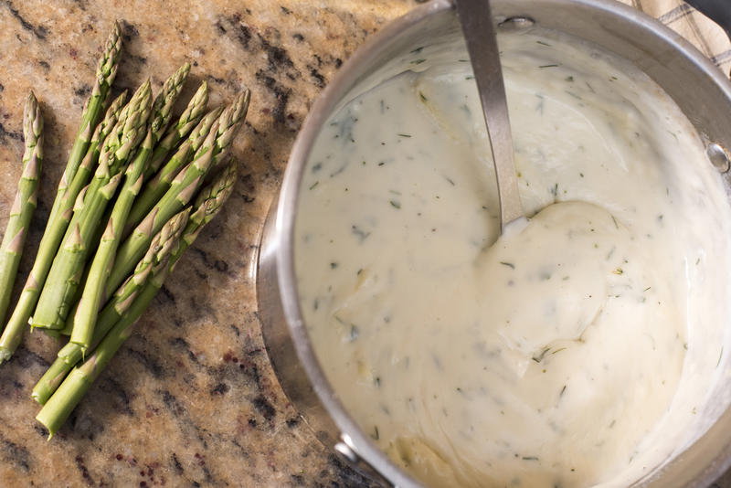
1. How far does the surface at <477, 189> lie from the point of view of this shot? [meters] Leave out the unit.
0.489
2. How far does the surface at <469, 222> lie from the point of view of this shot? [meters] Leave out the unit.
0.485
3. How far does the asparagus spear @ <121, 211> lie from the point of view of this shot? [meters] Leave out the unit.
0.468
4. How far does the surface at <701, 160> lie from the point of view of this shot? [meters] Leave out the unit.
0.468
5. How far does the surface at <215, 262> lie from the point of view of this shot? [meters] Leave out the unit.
0.485
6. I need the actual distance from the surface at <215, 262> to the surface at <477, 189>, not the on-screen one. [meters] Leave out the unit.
0.129
